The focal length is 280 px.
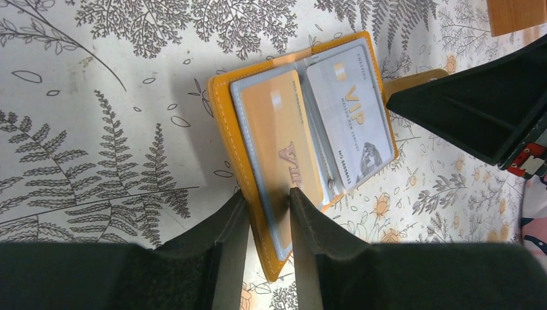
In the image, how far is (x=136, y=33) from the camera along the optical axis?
12.6 centimetres

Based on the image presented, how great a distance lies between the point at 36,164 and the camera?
10.9 centimetres

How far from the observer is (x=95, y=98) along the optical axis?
0.390 ft

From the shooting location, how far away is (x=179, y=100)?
5.43 inches

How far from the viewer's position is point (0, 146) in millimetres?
103

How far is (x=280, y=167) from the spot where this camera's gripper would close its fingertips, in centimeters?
1.7

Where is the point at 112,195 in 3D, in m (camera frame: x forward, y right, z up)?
(0.123, -0.073, -0.017)

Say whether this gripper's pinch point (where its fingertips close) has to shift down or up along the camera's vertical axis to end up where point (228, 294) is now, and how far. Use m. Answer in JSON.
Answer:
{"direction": "down", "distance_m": 0.019}

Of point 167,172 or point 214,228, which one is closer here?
point 214,228

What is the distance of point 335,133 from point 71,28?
144mm

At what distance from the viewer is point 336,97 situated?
0.18 m

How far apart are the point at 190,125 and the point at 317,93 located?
7.7 cm

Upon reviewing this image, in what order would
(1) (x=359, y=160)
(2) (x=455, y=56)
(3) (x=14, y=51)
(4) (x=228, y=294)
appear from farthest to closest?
(2) (x=455, y=56) > (1) (x=359, y=160) > (3) (x=14, y=51) > (4) (x=228, y=294)

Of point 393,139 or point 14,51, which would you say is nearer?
point 14,51

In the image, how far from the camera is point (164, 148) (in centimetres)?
13.5

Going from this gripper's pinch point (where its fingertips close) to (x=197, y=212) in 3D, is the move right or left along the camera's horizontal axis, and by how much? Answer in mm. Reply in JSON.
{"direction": "left", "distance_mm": 38}

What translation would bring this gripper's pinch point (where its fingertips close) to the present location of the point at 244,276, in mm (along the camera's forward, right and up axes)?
(11, -15, -50)

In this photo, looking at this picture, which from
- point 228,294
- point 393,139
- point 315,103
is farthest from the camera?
point 393,139

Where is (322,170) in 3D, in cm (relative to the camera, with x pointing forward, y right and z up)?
(17.1, 3.0, -0.8)

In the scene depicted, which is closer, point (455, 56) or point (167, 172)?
point (167, 172)

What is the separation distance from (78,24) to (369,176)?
0.616 feet

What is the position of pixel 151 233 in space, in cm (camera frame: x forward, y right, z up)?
(13.3, -6.0, -3.6)

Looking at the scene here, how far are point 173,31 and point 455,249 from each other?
144mm

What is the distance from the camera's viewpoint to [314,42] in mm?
184

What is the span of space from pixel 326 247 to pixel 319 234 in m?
0.01

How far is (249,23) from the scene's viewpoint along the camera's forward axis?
15.7 centimetres

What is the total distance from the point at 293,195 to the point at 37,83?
4.51 inches
